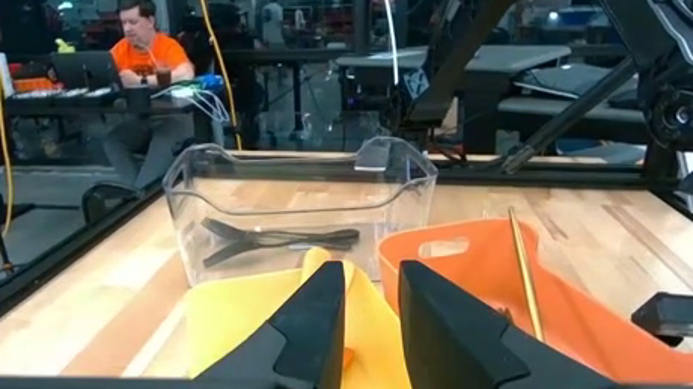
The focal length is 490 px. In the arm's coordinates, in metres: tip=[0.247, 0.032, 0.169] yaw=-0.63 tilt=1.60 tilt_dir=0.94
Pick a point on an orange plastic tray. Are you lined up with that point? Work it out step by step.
Orange plastic tray: at (598, 338)
Going straight down, the gripper lands: below the image
Error right in the image: about 0.181 m
Error up in the image: about 0.194 m
Image right, in the arm's axes = (cos(yaw), sin(yaw)) = (cos(-0.63), sin(-0.63)) = (0.808, -0.589)
Image up, in the arm's axes = (-sin(yaw), cos(yaw)) = (0.589, 0.808)
Move = error right * image right + error up * image up = 0.181 * (0.808, -0.589) + 0.194 * (0.589, 0.808) = (0.261, 0.050) m
New position = tip + move = (0.247, 0.032) + (0.261, 0.050) = (0.508, 0.082) m
Length of the move = sqrt(0.261^2 + 0.050^2) = 0.266 m
Lined up (within 0.02 m)? 0.266 >= 0.02, so no
